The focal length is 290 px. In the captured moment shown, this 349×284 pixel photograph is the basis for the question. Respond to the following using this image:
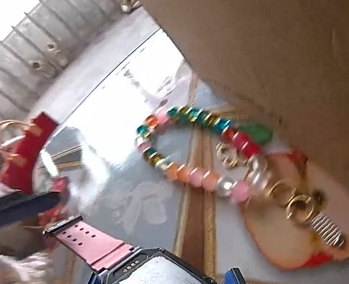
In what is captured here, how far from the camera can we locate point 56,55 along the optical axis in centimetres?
213.3

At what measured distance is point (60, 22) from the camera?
205.6cm

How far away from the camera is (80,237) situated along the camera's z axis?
0.147m

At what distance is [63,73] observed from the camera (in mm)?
2209

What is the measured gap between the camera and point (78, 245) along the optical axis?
0.460 ft

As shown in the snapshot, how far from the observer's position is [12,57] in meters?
1.938

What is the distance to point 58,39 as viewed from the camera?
2.100 meters

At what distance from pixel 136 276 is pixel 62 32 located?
2382 mm

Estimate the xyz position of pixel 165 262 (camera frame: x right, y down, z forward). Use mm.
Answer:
(-4, 50, 113)

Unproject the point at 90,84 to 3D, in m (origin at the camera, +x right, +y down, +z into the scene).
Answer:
(-0.508, -0.374, 1.703)

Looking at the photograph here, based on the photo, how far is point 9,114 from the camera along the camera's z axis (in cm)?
204.0

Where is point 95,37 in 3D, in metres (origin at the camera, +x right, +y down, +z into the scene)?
(-0.640, -0.908, 2.248)

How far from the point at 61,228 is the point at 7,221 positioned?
0.034 m

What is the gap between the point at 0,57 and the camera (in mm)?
1876
